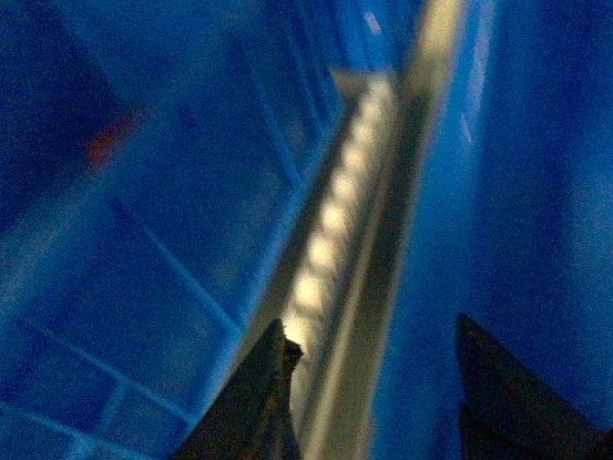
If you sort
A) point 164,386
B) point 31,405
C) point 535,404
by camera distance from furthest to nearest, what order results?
point 164,386
point 31,405
point 535,404

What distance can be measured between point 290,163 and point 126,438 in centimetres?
23.6

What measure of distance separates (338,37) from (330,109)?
0.082 metres

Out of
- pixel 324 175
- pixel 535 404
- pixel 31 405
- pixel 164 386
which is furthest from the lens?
pixel 324 175

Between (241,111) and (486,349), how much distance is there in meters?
0.252

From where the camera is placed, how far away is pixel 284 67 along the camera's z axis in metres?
0.347

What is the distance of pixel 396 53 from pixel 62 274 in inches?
16.21

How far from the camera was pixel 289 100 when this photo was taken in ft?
1.194

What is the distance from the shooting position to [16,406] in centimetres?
16.8

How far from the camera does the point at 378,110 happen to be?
0.463m

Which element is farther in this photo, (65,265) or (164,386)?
(164,386)

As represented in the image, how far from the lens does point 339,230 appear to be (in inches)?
14.61

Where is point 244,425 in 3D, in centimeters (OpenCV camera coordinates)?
(-1.0, 3.1, 7.0)

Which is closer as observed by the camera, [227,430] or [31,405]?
[227,430]

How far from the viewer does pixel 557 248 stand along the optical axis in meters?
0.292

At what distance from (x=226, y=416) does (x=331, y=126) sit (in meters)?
0.390

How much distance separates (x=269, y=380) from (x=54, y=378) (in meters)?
0.138

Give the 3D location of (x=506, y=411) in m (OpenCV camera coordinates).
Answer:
(0.034, 0.031, 0.074)

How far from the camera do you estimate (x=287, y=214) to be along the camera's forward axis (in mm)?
376

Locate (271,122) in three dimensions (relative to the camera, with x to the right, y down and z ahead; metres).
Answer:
(-0.026, -0.081, 0.341)

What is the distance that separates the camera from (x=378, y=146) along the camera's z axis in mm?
434

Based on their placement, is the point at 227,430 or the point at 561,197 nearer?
the point at 227,430

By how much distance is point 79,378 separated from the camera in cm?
19.0
